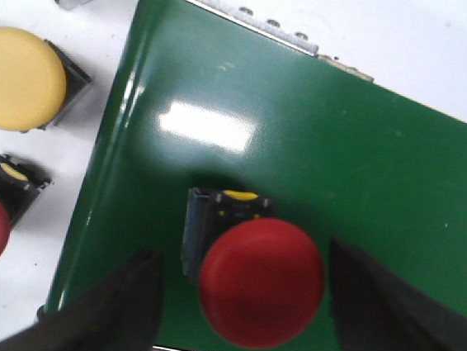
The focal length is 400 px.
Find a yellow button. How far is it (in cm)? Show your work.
Position in the image: (24, 83)
Opposite edges: (23, 30), (23, 130)
Size in the image = 130 - 30 = 100 px
True size ≈ 3.8 cm
Distance = focal length × true size / size in the image = 400 × 3.8 / 100 = 15.2 cm
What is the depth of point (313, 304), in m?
0.126
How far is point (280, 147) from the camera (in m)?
0.191
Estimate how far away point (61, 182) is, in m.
0.235
